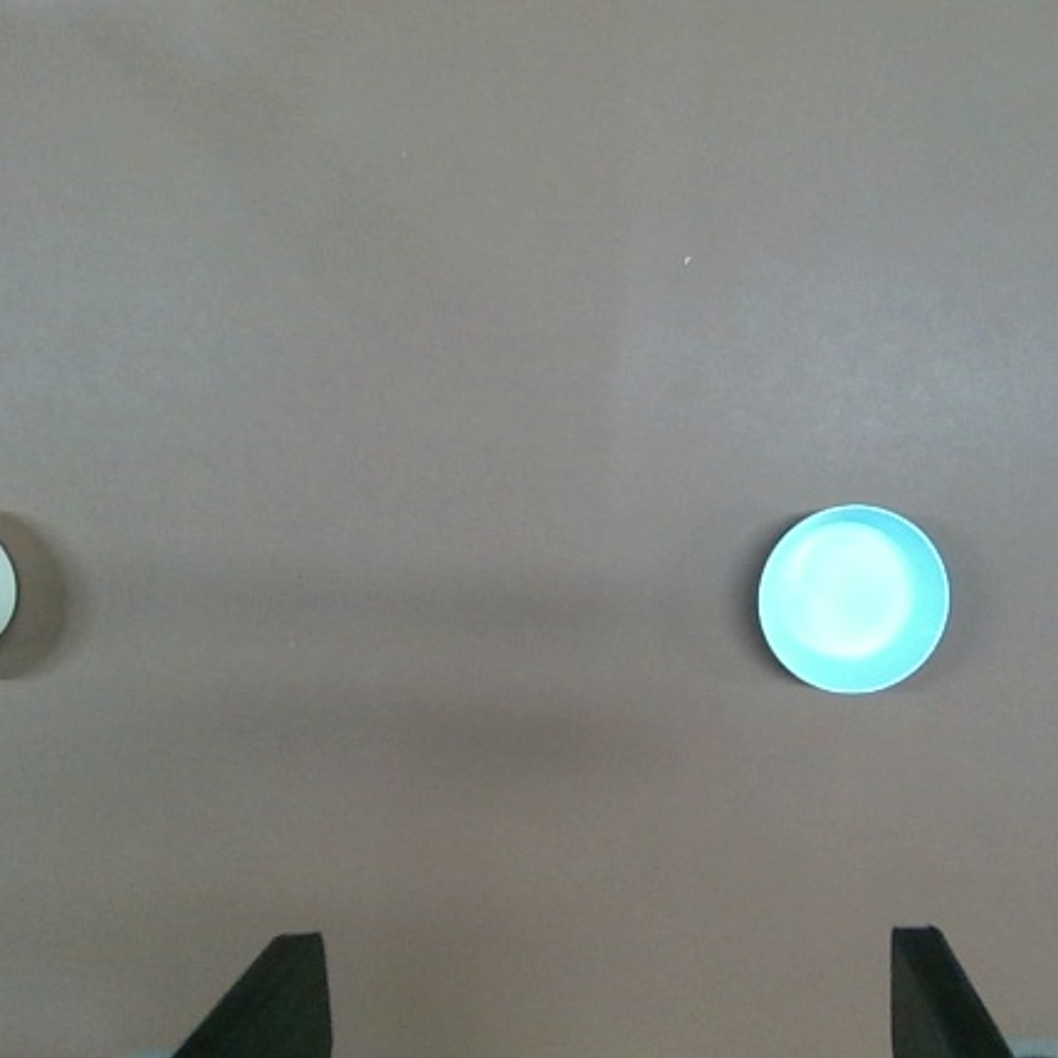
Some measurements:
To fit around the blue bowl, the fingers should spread 12 centimeters.
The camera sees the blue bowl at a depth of 63 centimeters.
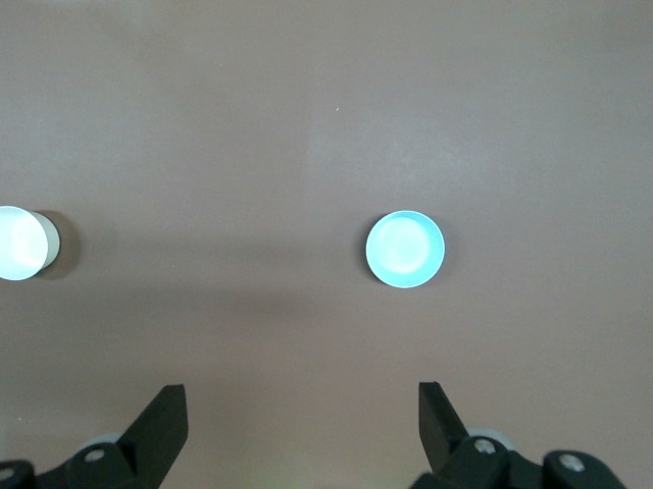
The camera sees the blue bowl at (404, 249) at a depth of 63 centimeters.
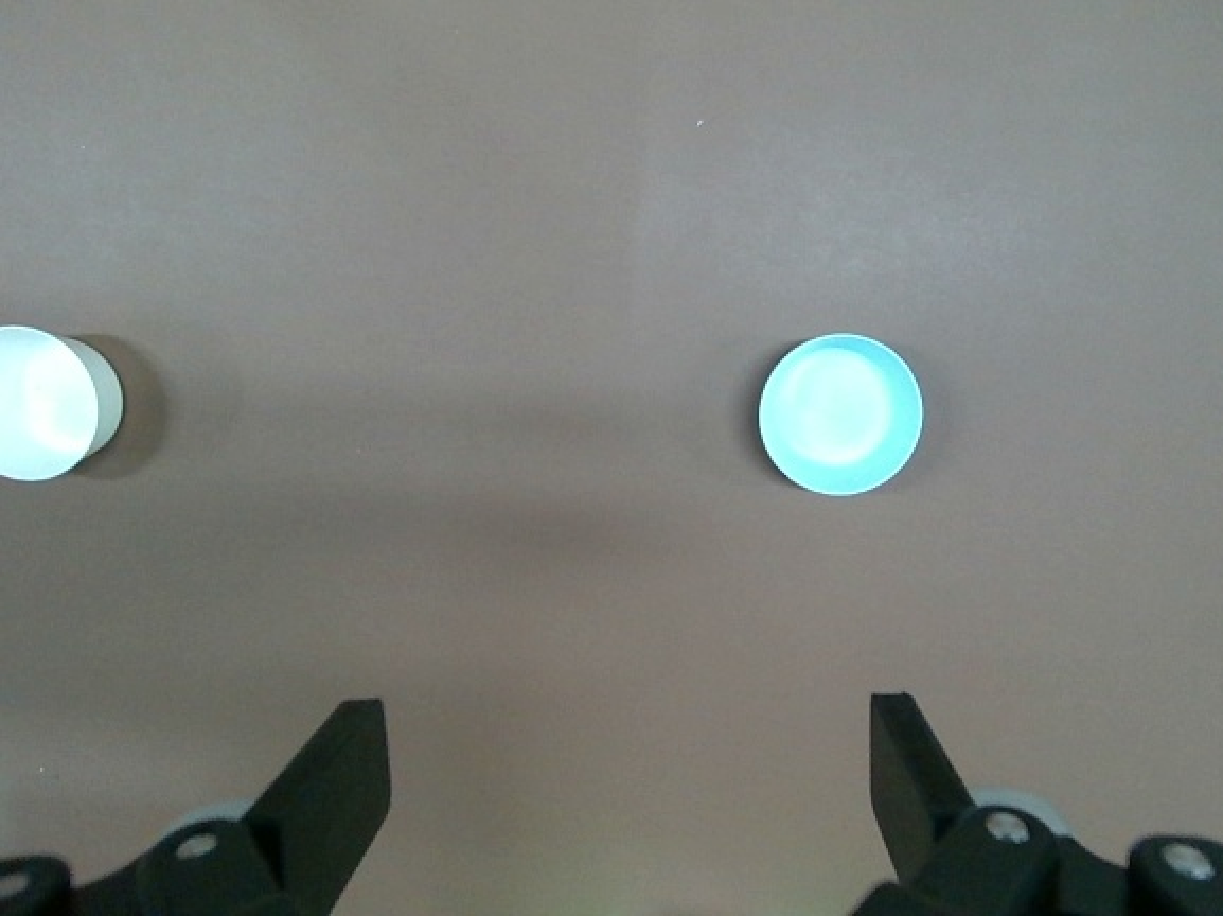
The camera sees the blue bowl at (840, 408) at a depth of 63 centimeters.
